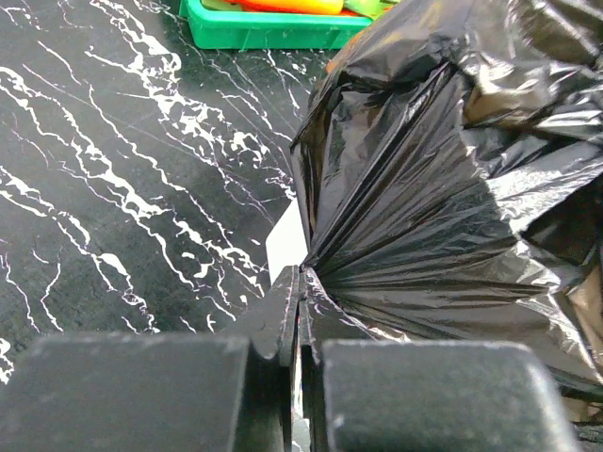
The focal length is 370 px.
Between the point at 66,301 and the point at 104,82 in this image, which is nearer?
the point at 66,301

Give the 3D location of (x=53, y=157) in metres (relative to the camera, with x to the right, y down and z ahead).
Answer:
(-0.225, -0.065, 0.327)

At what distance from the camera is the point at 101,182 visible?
338mm

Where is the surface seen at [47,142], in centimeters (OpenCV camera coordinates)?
(-23.1, -7.9, 32.8)

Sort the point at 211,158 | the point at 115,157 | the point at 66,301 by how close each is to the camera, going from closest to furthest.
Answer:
the point at 66,301 < the point at 115,157 < the point at 211,158

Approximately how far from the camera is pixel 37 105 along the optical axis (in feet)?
1.093

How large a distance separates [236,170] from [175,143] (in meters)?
0.067

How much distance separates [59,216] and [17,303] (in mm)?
78

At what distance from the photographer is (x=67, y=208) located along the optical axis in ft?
1.054

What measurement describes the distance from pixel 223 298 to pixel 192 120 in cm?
19.1

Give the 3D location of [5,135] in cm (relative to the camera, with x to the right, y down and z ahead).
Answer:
(-25.9, -8.2, 31.7)

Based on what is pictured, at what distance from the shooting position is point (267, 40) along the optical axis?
434 millimetres

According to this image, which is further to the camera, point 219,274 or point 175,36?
point 175,36

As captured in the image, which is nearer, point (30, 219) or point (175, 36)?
point (30, 219)

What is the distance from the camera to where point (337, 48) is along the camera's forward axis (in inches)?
19.75

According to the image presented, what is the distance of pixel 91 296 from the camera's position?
1.022 feet

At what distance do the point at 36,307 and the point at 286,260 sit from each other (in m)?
0.224

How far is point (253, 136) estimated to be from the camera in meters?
0.416

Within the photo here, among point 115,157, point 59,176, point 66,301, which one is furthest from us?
point 115,157

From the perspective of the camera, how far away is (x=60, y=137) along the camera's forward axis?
33.4cm

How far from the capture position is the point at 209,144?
0.391 metres

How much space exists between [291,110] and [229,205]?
14.9 centimetres

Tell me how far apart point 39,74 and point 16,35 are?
0.141 ft
